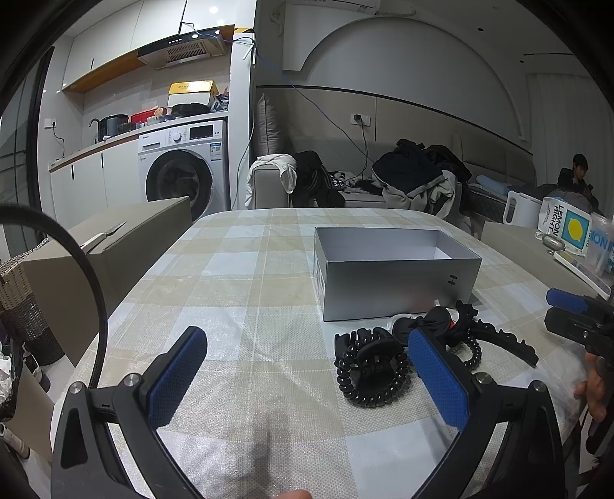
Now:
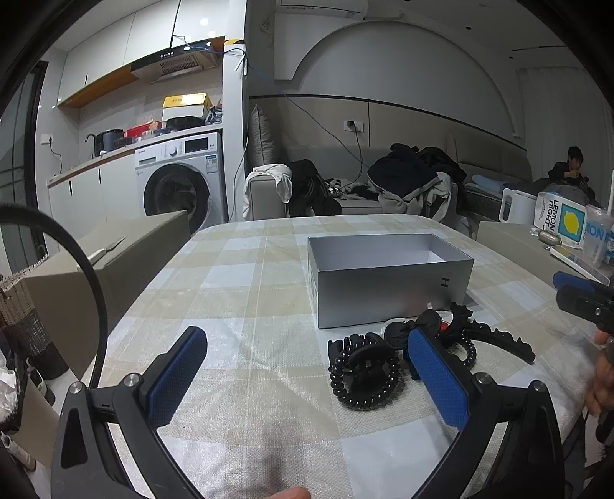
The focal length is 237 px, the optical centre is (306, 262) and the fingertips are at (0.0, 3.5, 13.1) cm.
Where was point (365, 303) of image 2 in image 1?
[371, 297]
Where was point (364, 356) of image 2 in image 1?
[372, 352]
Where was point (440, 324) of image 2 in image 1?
[450, 322]
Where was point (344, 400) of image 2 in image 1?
[349, 397]
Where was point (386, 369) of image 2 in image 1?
[393, 366]
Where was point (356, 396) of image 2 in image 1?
[362, 392]
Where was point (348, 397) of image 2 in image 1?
[354, 394]
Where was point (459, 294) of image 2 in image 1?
[465, 292]
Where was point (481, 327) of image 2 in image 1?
[486, 327]
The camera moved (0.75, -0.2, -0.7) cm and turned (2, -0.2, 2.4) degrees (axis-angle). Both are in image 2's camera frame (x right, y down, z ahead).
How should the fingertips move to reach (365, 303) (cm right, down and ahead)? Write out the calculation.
Match in image 1: (371, 297)
Lens distortion: small
Without the rotation = (371, 297) rotated by (-2, 0.2, -2.4) degrees = (374, 303)
Parallax in x = 374 - 365 = 9 px, too small to triangulate
Depth ≈ 22.1 cm
Right of the camera ≈ 5.7 cm
Down from the camera ≈ 4.0 cm
Offset = (right, down, depth) - fingertips = (5.7, 4.0, 22.1) - (0.0, 3.5, 13.1) = (5.7, 0.5, 9.0) cm
Would the fingertips close on that exact spot? no
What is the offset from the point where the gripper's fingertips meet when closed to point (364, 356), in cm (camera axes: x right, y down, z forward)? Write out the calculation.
Match in image 1: (372, 352)
Lens distortion: too large to triangulate
Depth ≈ 15.0 cm
Right of the camera ≈ 4.0 cm
Down from the camera ≈ 6.5 cm
Offset = (right, down, depth) - fingertips = (4.0, 6.5, 15.0) - (0.0, 3.5, 13.1) = (4.0, 3.0, 1.9) cm
Would the fingertips close on that exact spot? no
